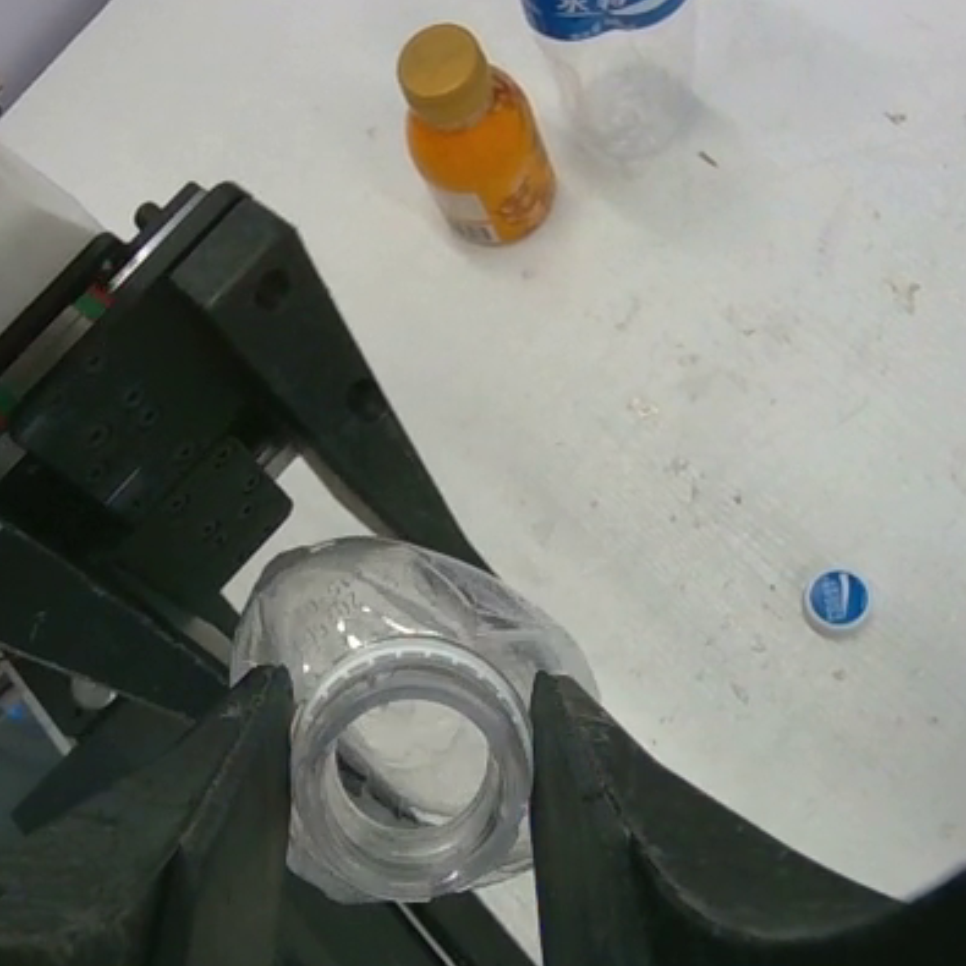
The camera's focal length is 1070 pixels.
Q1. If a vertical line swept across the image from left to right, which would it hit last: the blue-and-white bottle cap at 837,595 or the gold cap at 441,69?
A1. the blue-and-white bottle cap

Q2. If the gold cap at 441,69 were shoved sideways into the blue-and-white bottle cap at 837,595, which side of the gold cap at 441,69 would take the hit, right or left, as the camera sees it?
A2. right

